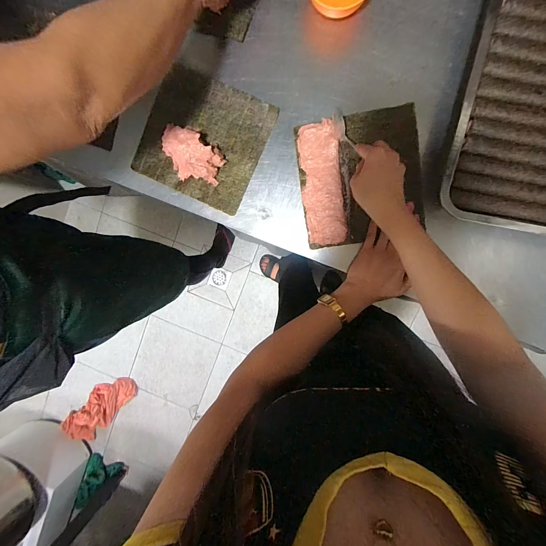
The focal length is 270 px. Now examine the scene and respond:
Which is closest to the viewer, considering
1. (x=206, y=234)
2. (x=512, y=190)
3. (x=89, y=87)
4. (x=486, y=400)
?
(x=89, y=87)

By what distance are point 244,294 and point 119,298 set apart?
2.599 ft

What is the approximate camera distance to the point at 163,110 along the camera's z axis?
0.449 m

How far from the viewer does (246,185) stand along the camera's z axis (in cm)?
46.1

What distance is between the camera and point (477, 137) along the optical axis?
0.394 m

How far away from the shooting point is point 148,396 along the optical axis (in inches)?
55.82

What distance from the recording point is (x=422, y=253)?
0.336 meters

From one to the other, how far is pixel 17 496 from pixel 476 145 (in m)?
1.918

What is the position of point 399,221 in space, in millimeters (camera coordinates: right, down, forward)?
(162, -66, 349)

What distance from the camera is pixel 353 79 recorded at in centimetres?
42.4

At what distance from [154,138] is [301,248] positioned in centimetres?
31.1

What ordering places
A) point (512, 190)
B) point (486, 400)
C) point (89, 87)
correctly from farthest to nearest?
point (512, 190), point (486, 400), point (89, 87)

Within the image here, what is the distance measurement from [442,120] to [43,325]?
2.203 ft

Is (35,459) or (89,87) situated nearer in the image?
(89,87)

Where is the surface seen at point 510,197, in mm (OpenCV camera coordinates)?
(346, -110, 396)

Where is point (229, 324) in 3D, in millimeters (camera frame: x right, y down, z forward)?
(-217, 254, 1344)

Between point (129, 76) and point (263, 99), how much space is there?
0.227 metres

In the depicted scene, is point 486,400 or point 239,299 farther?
point 239,299

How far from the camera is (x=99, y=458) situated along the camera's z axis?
4.742ft

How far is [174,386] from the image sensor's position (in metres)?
1.415

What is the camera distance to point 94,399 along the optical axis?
4.609 ft

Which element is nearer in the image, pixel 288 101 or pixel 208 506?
pixel 208 506

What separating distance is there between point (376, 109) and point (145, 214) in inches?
46.28
